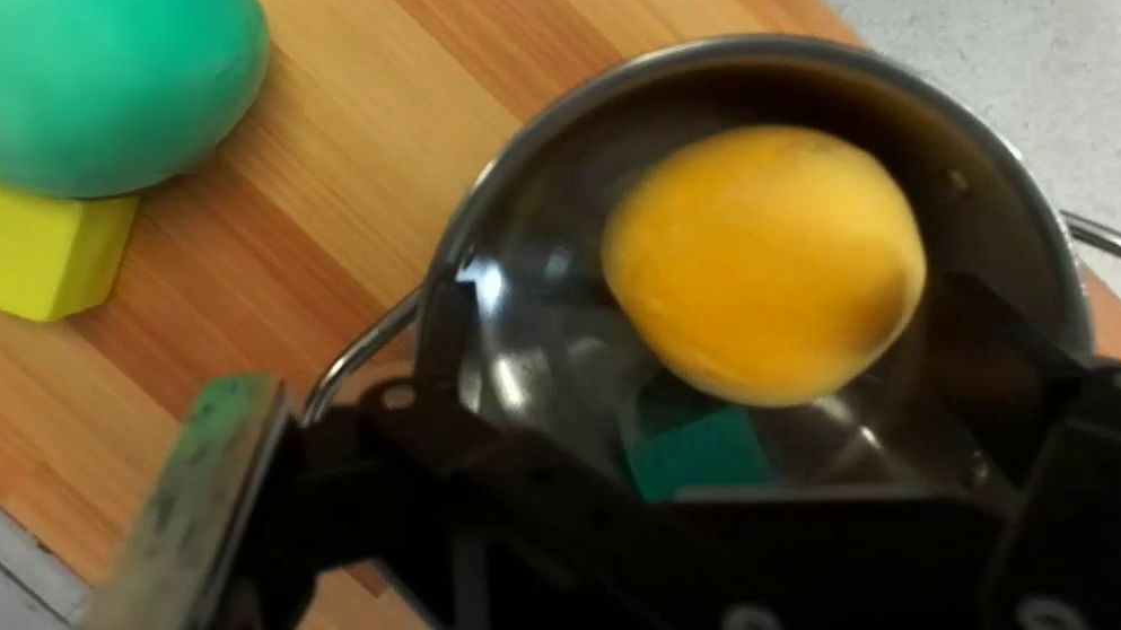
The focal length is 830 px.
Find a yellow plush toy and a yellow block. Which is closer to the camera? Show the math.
Yellow plush toy: pixel (764, 262), depth ≈ 16.4 cm
Yellow block: pixel (23, 253), depth ≈ 18.8 cm
Compare the depths: 16.4 < 18.8
Closer to the camera: yellow plush toy
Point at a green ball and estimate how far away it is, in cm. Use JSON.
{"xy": [81, 50], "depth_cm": 15.7}
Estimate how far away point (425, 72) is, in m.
0.217
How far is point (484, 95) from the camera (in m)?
0.218
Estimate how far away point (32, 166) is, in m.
0.164
